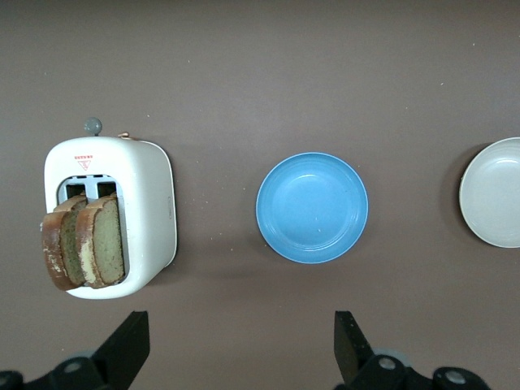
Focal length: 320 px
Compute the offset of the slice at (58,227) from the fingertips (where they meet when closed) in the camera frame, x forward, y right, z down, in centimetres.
(19.3, -22.3, -2.9)
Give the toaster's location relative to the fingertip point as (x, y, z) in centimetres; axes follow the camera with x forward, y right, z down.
(24.7, -20.5, -10.4)
